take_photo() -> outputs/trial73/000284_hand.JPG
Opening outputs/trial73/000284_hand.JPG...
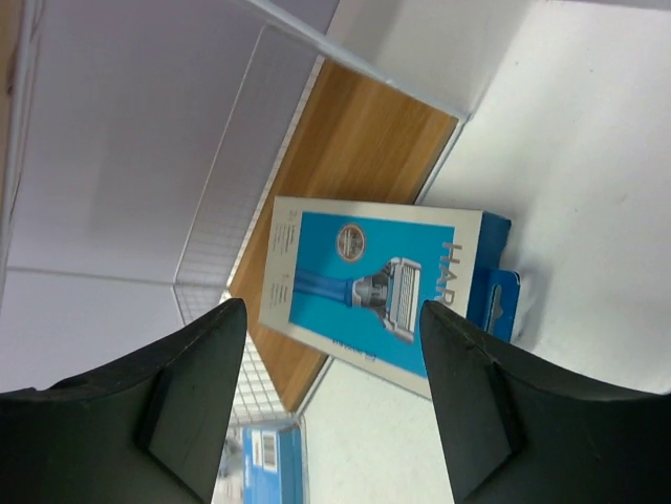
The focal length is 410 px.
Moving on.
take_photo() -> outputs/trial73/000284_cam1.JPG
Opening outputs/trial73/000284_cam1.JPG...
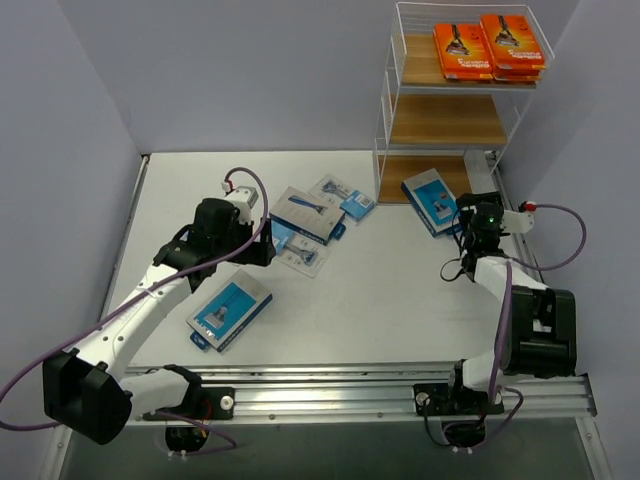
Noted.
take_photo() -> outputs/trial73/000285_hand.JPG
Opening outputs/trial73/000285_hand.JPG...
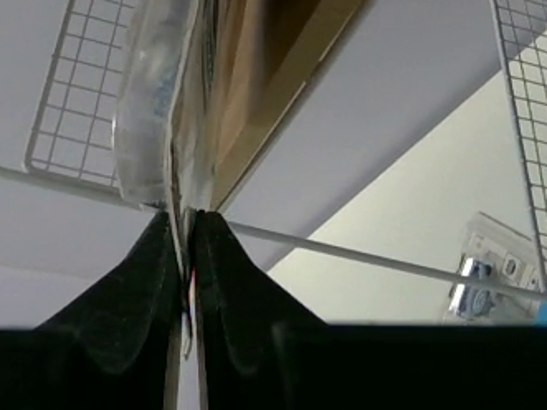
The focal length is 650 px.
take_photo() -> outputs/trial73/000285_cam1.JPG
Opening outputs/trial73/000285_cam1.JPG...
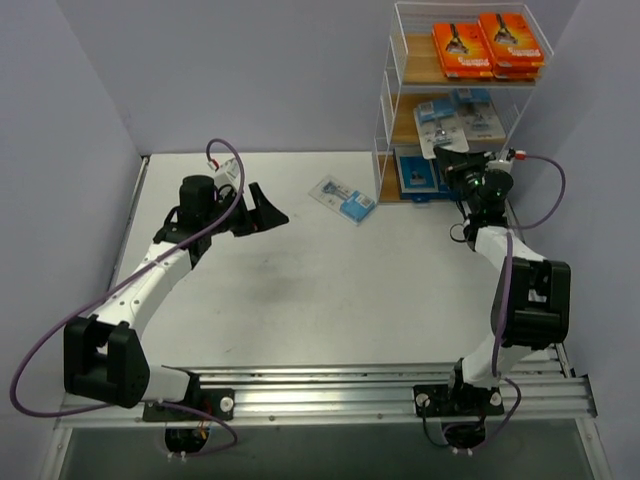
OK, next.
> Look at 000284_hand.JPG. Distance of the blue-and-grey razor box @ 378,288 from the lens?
Its depth is about 0.268 m.
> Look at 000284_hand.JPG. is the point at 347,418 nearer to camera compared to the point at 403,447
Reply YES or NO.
NO.
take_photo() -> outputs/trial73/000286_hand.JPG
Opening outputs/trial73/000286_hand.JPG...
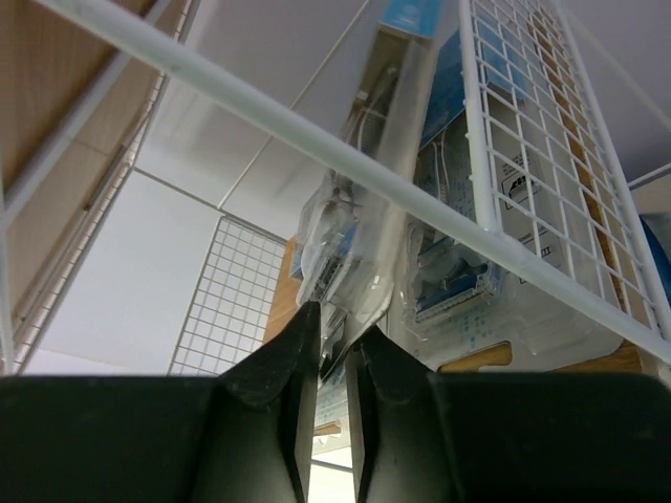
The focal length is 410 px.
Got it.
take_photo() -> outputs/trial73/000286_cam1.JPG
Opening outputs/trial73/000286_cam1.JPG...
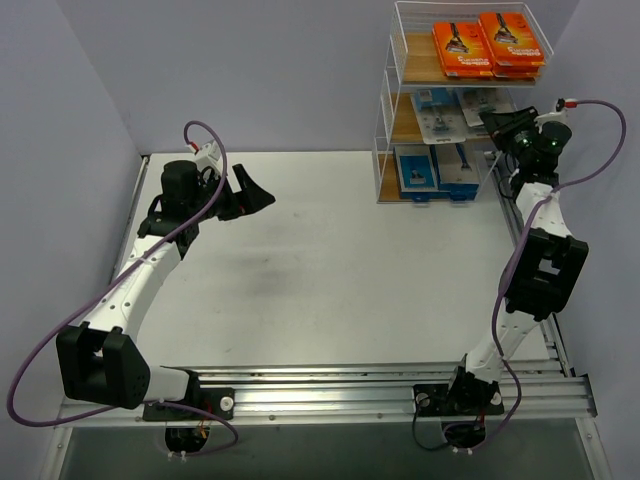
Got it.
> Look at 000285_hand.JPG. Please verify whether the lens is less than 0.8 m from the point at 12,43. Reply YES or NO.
YES.
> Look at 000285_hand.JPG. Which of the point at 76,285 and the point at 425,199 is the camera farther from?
My answer is the point at 76,285.
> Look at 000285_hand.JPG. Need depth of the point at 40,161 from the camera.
The camera is 0.245 m from the point at 40,161.
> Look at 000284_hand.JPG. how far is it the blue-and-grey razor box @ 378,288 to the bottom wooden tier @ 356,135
Looks like 0.151 m.
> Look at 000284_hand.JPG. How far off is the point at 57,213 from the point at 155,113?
The distance is about 0.138 m.
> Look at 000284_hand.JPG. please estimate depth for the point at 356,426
The point at 356,426 sits about 0.325 m away.
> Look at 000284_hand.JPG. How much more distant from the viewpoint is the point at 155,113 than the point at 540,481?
About 0.325 m further away.
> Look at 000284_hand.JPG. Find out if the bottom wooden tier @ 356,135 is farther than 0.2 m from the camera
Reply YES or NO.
YES.
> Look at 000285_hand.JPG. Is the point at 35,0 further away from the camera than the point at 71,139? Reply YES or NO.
NO.
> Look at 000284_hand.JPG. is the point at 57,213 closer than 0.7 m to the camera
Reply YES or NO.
YES.
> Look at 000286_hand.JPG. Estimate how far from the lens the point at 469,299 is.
0.157 m.
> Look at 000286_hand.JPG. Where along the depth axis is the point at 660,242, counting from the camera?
About 0.273 m from the camera.
